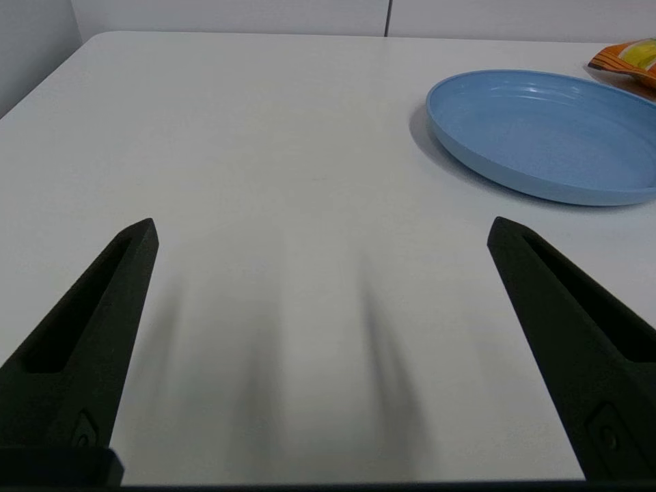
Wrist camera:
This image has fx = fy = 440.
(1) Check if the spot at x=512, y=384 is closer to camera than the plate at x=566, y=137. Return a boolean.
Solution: True
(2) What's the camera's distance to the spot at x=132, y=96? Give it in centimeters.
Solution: 41.7
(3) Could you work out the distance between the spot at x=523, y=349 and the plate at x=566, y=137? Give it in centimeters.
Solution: 24.7
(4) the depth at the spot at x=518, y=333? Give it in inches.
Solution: 9.0
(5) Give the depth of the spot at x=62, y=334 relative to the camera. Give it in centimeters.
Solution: 7.9
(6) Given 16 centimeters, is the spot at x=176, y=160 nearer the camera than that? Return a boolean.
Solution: False
